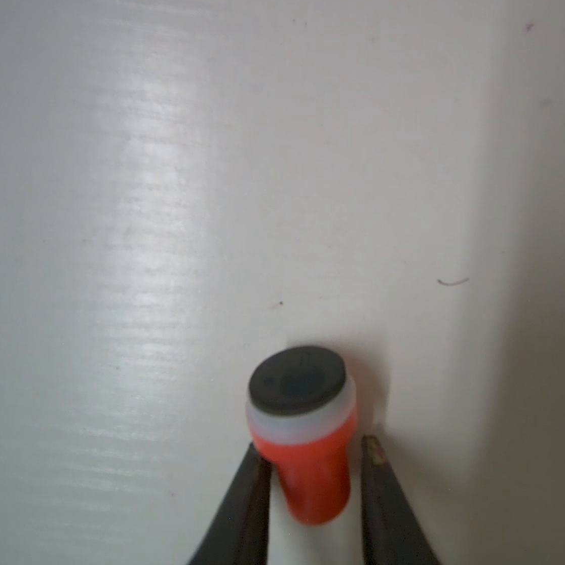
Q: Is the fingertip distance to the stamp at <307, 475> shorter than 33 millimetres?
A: yes
